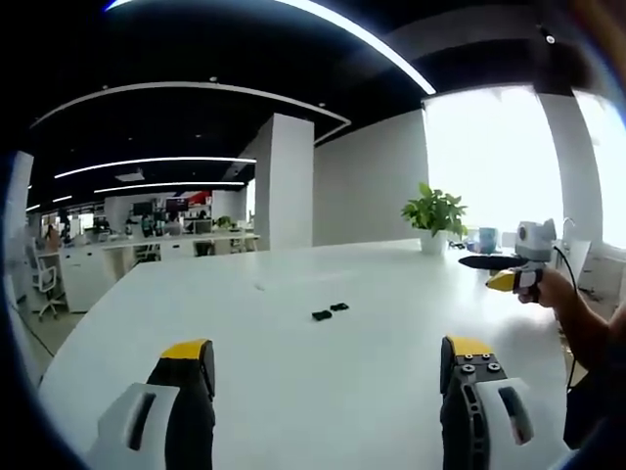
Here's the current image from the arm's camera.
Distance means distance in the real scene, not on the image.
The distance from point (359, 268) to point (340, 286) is 19.6 cm.
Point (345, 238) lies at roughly 307.8 cm from the camera.
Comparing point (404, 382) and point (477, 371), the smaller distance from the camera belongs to point (477, 371).
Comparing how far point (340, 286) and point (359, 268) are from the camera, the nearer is point (340, 286).
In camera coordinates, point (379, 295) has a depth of 43.5 cm.
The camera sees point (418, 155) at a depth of 218.7 cm.
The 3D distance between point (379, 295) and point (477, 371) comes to 38.7 cm.
